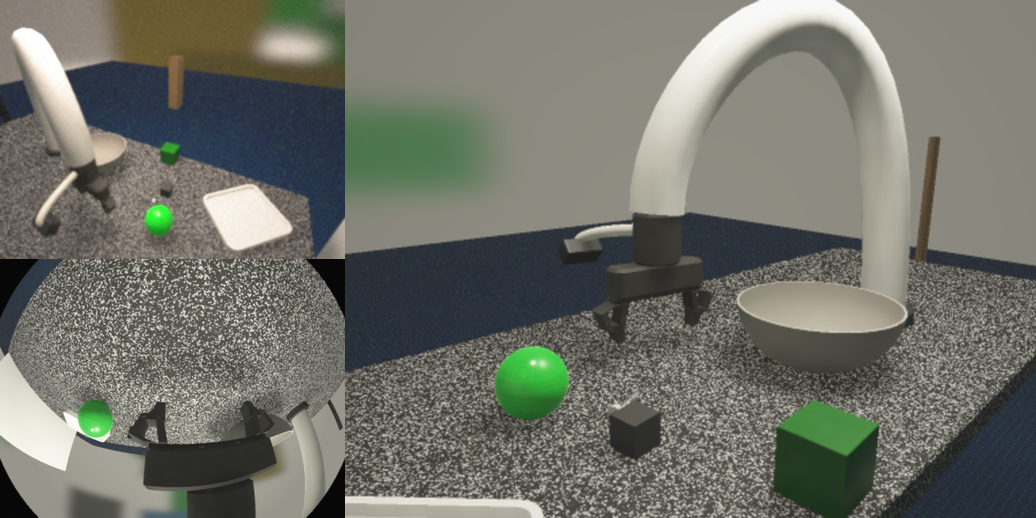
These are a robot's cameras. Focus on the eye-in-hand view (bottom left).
What's the spatial distance between point (220, 390) and the ball at (95, 418)?
=> 18.5 centimetres
Let me check the distance from point (278, 440) to point (131, 410).
=> 36.9 centimetres
Distance of point (121, 421) from the lens?
=> 23.5 centimetres
Estimate how far from the lens the ball at (95, 418) is.
=> 14.0 centimetres
Can you tell me which is farther away, point (278, 440) or point (296, 387)?
=> Point (278, 440)
